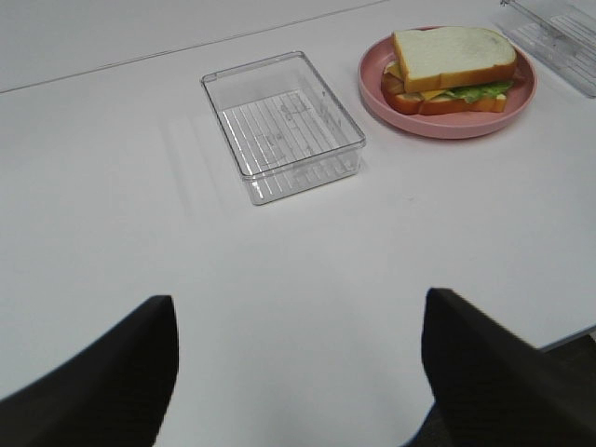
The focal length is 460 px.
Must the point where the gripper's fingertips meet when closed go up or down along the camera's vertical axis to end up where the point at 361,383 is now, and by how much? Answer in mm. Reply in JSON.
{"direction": "down", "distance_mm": 106}

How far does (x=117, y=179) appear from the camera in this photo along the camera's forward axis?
515 mm

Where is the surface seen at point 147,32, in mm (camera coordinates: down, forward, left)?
(-269, 727, 233)

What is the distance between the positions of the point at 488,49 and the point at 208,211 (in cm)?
37.3

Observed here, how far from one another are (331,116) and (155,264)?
260 millimetres

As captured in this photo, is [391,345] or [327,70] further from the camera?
[327,70]

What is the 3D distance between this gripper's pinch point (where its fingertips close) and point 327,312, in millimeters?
280

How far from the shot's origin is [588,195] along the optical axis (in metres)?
0.464

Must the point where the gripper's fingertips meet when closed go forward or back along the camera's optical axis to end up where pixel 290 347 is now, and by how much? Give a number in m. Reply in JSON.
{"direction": "forward", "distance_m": 0.253}

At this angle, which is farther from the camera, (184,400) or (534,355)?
(184,400)

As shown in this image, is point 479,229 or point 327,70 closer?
point 479,229

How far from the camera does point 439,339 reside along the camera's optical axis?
109 mm

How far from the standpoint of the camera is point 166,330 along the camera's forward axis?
110 mm

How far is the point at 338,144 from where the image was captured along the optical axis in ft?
1.747

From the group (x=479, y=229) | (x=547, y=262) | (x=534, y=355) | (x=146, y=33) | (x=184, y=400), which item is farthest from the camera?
(x=146, y=33)

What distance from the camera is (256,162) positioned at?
1.711ft

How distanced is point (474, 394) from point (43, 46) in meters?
0.805

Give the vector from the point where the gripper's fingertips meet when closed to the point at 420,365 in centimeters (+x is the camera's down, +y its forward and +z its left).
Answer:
(9.4, 23.8, -9.6)

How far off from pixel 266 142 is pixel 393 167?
0.150 metres

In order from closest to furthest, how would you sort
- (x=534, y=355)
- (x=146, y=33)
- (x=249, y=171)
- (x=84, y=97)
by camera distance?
(x=534, y=355), (x=249, y=171), (x=84, y=97), (x=146, y=33)

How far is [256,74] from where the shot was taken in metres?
0.576

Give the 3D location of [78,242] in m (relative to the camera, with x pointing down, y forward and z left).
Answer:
(0.039, 0.459, 0.216)

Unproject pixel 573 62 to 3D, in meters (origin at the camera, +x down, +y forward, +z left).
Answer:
(-0.174, 0.576, -0.343)

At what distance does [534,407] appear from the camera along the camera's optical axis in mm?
70

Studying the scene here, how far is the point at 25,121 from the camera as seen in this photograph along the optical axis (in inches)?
23.32

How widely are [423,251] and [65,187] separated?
0.386 m

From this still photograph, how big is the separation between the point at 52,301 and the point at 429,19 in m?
0.632
